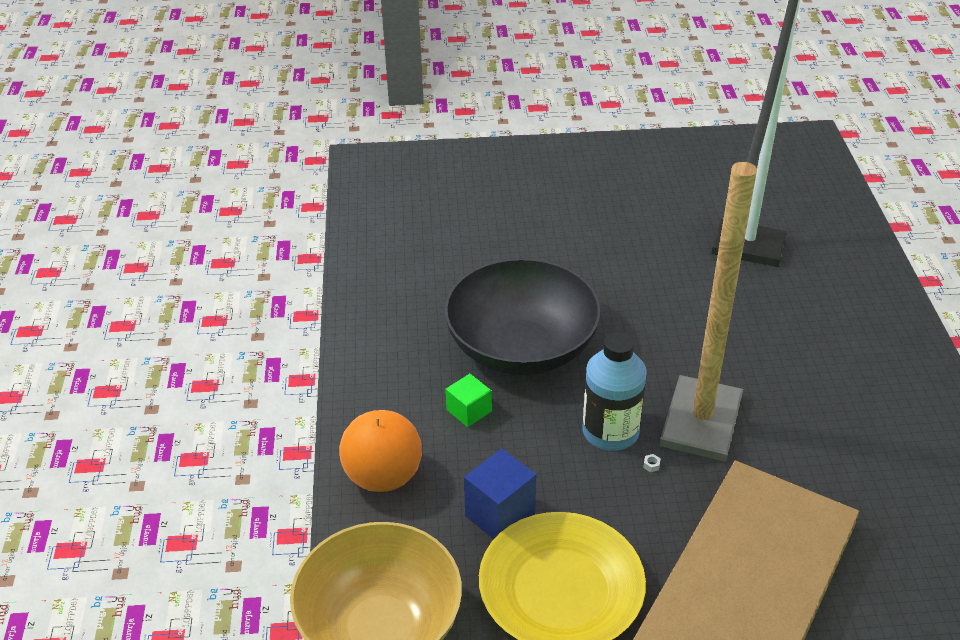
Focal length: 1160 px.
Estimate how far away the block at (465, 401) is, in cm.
126.3
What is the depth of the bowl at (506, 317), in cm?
132.6
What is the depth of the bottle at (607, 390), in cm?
118.0
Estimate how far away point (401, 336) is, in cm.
136.2
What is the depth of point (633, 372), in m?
1.169
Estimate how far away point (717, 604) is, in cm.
105.5
